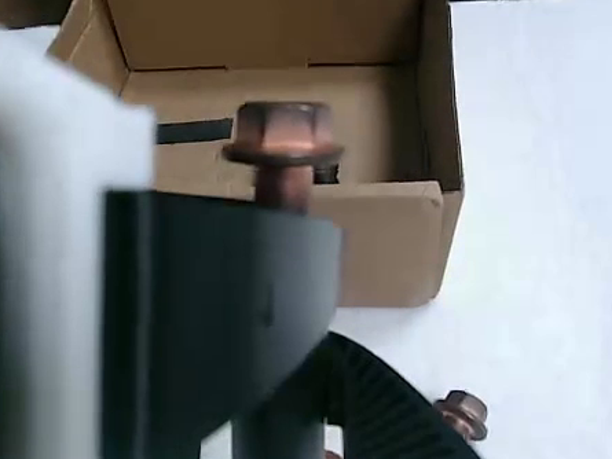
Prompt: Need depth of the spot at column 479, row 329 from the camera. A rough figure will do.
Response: The spot at column 479, row 329 appears at a camera distance of 24 cm.

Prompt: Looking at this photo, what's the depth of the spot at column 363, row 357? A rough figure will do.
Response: From the look of it, the spot at column 363, row 357 is 13 cm from the camera.

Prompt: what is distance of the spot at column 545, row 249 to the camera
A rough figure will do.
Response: The spot at column 545, row 249 appears at a camera distance of 27 cm.

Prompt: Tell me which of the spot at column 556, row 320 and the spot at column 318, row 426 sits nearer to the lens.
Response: The nearer to the camera, of the spot at column 556, row 320 and the spot at column 318, row 426, is the spot at column 318, row 426.

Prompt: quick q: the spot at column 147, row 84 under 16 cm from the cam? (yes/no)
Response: no

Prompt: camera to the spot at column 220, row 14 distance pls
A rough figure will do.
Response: Relative to the camera, the spot at column 220, row 14 sits at a depth of 36 cm.

